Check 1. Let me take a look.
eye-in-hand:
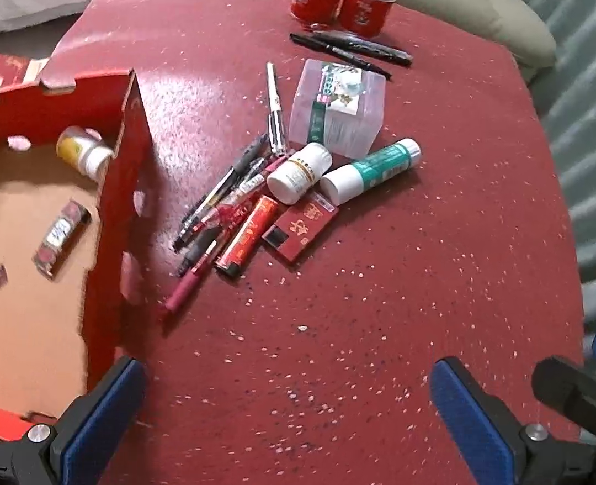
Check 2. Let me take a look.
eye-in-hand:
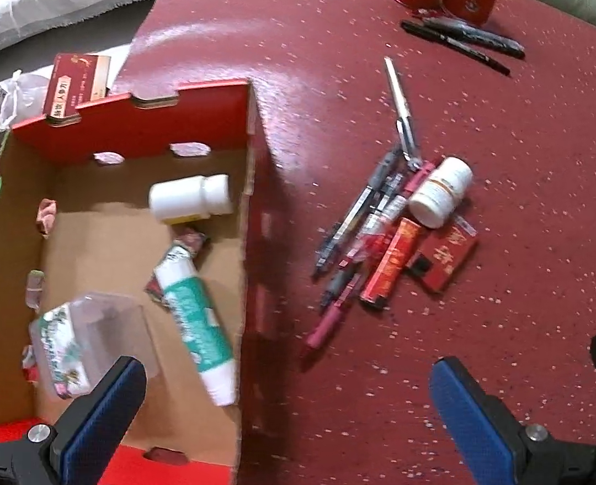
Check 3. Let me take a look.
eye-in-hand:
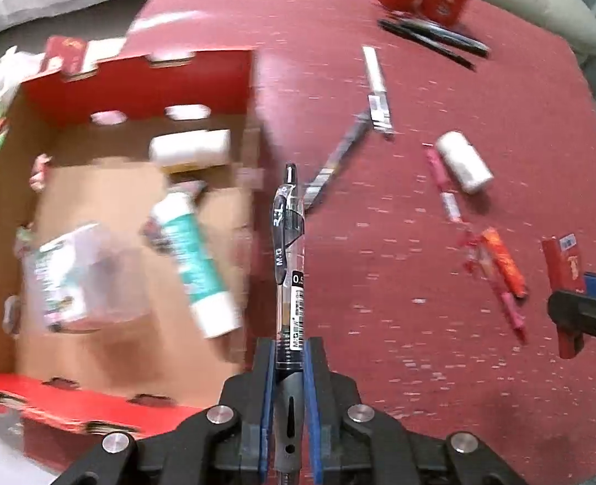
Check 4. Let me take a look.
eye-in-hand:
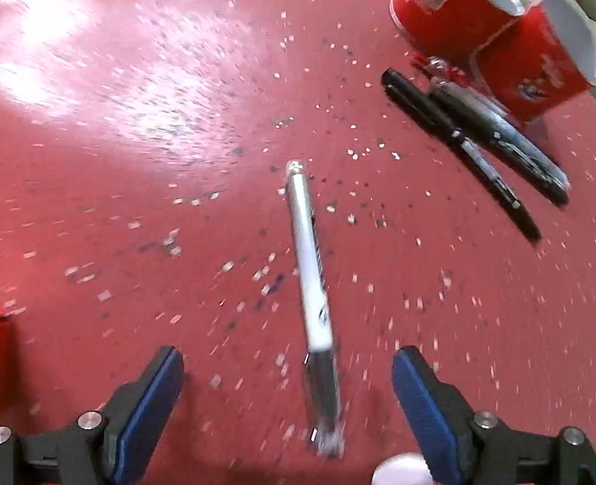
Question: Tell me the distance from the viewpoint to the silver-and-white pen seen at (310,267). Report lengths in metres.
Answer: 0.138 meters

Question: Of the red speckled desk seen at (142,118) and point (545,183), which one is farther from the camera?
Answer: Point (545,183)

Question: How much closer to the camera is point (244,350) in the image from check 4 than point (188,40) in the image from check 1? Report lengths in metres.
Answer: 0.225 meters

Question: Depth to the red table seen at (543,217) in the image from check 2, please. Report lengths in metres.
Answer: 0.267 meters

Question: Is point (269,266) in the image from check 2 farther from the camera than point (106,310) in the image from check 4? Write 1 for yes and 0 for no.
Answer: 1

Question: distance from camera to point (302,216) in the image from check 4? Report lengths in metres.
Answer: 0.142 meters

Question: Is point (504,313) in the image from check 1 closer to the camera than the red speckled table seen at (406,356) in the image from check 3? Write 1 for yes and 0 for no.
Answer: 0

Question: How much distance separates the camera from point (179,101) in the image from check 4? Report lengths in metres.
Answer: 0.144 meters

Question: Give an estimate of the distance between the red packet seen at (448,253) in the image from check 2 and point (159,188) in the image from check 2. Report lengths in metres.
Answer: 0.236 meters

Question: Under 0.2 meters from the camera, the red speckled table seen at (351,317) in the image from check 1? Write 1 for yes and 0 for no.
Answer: 0

